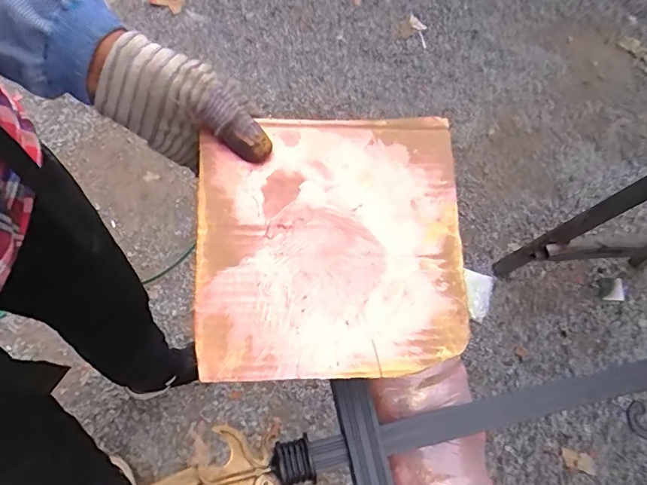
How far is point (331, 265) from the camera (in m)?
0.307
